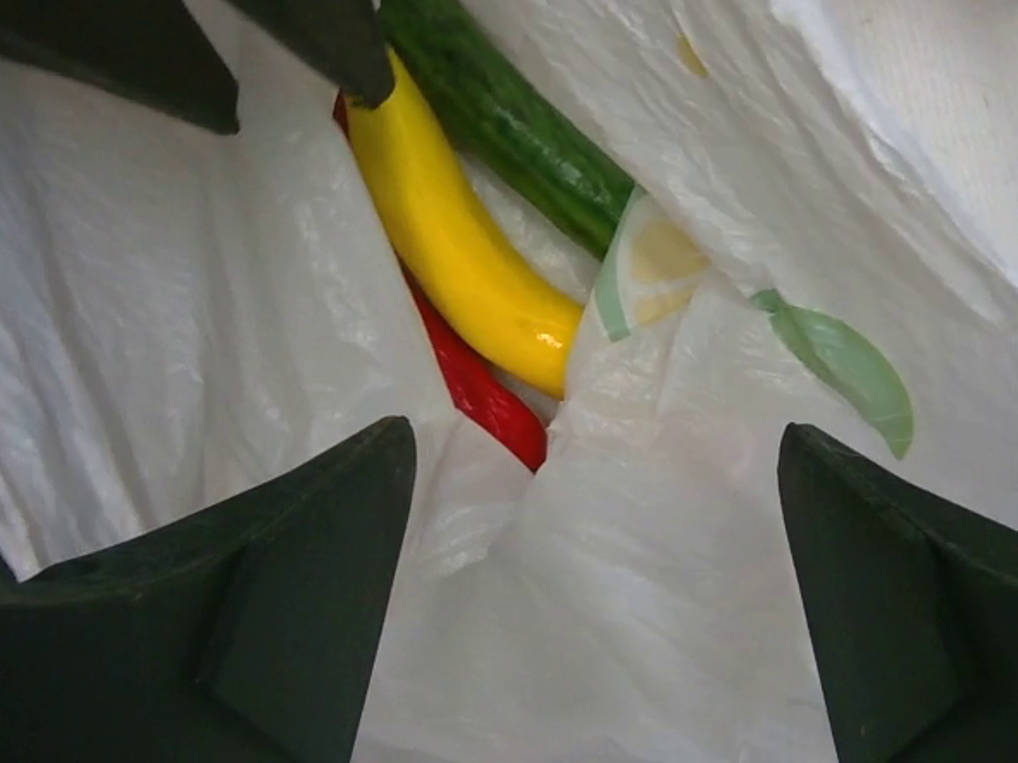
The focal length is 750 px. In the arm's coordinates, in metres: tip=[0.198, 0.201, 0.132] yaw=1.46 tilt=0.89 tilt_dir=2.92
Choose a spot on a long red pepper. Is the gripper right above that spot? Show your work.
Long red pepper: at (484, 400)
Going straight down, the gripper lands at: (566, 411)
Offset right in the picture: about -0.024 m
Offset up in the picture: about 0.001 m
Picture right, in the arm's axes = (cos(yaw), sin(yaw)) = (cos(1.46), sin(1.46)) = (0.111, 0.994)
Picture up, in the arm's axes = (-sin(yaw), cos(yaw)) = (-0.994, 0.111)
Move = offset right * picture right + offset up * picture up = -0.024 * (0.111, 0.994) + 0.001 * (-0.994, 0.111) = (-0.004, -0.024) m
Target = tip + move = (0.198, 0.201) + (-0.004, -0.024) = (0.194, 0.177) m
Distance to move = sqrt((-0.004)^2 + (-0.024)^2) = 0.024 m
Lined up (within 0.02 m)? 0.024 >= 0.02, so no
